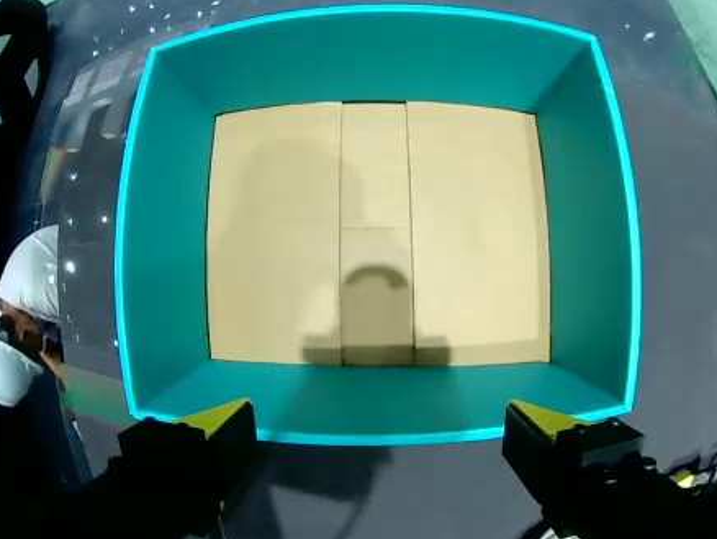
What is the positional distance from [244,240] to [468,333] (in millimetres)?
240

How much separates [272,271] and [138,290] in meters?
0.137

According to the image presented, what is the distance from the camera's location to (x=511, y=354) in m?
0.314

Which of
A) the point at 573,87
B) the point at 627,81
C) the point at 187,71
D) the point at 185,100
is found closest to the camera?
the point at 573,87

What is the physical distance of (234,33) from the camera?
21.4 centimetres

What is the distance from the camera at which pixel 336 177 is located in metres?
0.331

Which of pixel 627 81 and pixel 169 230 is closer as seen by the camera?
pixel 169 230

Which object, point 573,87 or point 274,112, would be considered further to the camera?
point 274,112

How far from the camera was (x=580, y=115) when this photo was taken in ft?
0.753

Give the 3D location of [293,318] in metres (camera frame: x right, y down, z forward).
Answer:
(-0.063, 0.047, 0.330)

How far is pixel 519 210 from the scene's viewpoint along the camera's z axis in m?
0.318

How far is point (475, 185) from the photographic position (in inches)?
12.64

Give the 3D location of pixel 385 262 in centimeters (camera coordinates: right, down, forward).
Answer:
(2.5, -0.6, 32.6)

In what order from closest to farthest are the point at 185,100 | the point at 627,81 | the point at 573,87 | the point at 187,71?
1. the point at 573,87
2. the point at 187,71
3. the point at 185,100
4. the point at 627,81

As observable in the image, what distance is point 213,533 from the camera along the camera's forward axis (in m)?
0.338

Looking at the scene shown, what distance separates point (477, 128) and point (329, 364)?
0.280 metres

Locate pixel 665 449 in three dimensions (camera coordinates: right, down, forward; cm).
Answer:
(43.1, 25.8, 29.5)

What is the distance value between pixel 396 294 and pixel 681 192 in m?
0.413

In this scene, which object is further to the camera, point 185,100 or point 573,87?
point 185,100

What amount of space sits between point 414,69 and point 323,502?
1.495ft

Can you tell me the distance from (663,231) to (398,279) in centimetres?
34.5

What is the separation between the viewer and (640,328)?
30.7 centimetres

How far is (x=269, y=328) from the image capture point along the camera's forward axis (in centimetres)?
33.2
